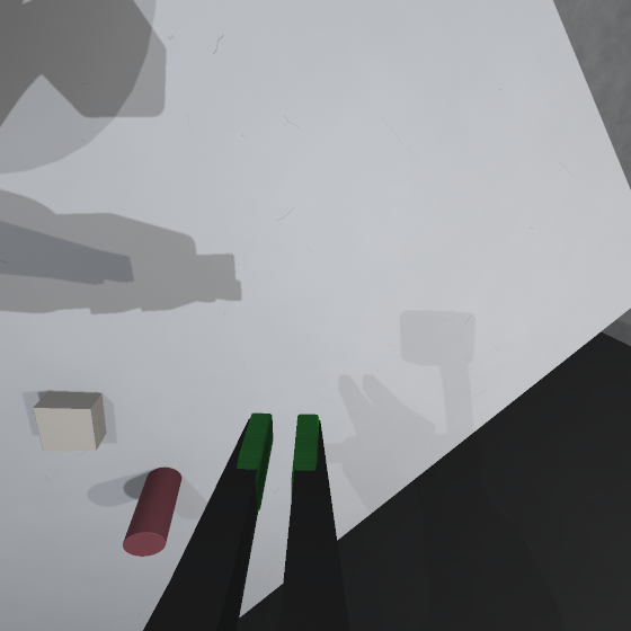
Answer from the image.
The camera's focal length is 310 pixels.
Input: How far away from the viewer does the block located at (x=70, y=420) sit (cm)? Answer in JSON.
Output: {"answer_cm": 20.1}
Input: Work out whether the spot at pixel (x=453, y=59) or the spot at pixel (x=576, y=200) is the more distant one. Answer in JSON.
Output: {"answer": "spot at pixel (x=576, y=200)"}
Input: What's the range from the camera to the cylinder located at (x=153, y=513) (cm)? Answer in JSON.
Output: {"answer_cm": 22.1}
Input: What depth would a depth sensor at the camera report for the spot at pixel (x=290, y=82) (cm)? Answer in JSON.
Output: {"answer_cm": 15.8}
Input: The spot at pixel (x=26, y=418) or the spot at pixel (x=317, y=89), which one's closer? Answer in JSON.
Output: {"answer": "spot at pixel (x=317, y=89)"}
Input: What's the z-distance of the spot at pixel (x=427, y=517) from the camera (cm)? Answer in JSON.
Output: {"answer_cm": 49.7}
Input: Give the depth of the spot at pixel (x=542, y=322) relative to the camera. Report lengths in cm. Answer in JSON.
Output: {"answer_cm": 25.6}
